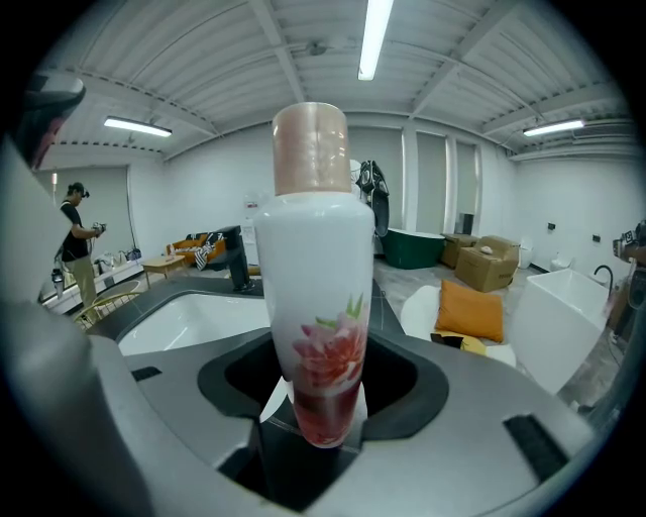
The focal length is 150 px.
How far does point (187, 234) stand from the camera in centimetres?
300.2

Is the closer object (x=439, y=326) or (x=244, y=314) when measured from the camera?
(x=244, y=314)

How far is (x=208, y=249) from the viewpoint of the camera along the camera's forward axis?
2.399 m

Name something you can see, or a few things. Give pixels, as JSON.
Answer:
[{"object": "flowered bottle", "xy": [311, 272]}]

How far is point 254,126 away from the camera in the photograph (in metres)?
2.243

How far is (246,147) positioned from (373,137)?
238.8 centimetres

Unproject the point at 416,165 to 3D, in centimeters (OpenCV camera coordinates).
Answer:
(170.1, -164.3, 226.8)

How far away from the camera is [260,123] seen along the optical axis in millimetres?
2183

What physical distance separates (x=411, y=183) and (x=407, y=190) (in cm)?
14.9

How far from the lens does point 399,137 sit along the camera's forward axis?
223.7 centimetres

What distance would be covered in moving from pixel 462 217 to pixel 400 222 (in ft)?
4.889

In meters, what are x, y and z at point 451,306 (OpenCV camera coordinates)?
(0.862, 0.342, 0.808)

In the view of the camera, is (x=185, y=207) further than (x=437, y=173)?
Yes

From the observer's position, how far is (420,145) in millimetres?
2195

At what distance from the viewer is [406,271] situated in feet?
7.092

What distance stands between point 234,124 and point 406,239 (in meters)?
3.640

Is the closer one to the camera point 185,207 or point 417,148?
point 417,148

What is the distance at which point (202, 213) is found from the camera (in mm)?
2820
